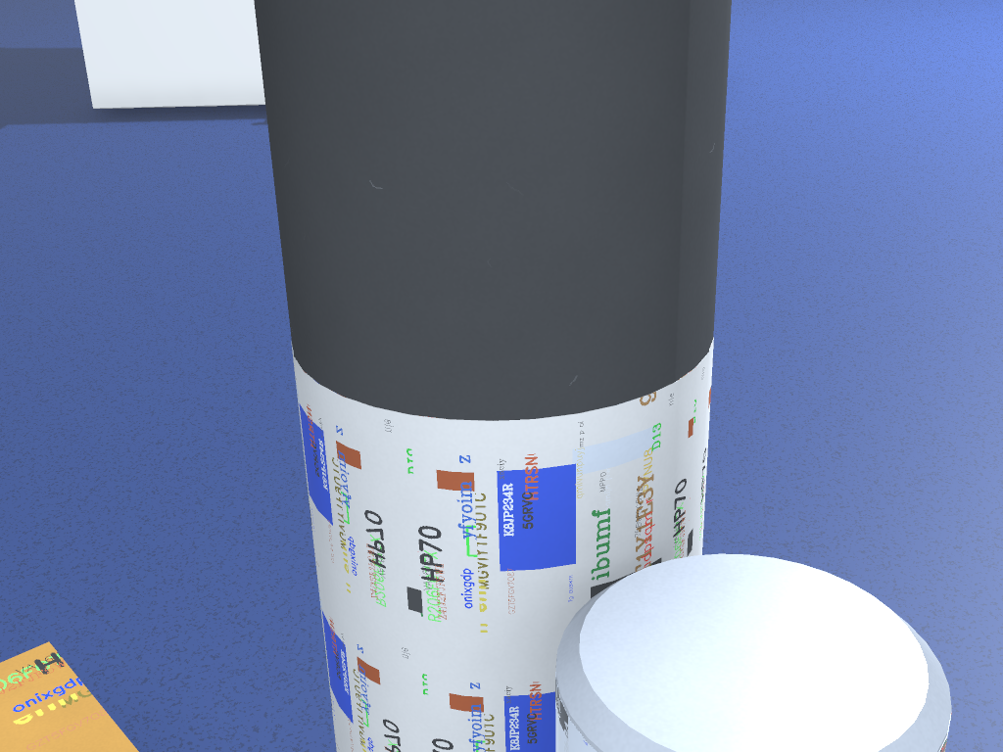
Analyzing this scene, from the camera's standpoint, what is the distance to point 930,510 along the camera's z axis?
1.529ft

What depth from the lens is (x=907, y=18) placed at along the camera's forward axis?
1.663 m

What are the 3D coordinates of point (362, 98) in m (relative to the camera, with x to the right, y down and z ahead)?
(-0.022, -0.045, 0.188)

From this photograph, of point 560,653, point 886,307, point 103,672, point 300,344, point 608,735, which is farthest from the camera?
point 886,307

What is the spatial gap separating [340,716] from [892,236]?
24.37 inches

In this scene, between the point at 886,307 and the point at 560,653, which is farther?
the point at 886,307

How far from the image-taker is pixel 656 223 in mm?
201

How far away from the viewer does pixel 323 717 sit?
36.5cm

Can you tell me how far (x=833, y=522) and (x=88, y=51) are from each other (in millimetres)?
965

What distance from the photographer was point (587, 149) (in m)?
0.189

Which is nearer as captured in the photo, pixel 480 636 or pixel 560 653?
pixel 560 653

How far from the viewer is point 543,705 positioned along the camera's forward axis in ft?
0.766

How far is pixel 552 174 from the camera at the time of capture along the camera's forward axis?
18.9 cm

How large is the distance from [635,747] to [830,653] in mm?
40

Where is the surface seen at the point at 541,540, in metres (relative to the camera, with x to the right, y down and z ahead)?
(0.007, 0.031, 0.217)

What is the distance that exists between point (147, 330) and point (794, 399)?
359mm

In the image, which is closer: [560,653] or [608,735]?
[608,735]

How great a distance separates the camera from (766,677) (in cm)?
19.2

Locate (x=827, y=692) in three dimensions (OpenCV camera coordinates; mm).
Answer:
(53, 51, 188)

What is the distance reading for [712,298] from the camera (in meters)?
0.229

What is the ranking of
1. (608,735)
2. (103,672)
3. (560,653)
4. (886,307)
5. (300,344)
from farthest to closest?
(886,307)
(103,672)
(300,344)
(560,653)
(608,735)

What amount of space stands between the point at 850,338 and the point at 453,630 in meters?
0.450

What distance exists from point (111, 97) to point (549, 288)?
1.096 metres
